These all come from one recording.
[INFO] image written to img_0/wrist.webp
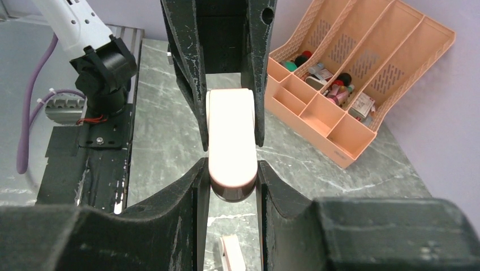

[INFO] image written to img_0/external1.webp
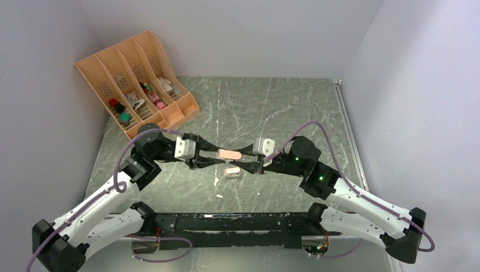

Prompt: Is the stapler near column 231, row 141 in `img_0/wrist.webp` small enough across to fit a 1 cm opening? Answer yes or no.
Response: no

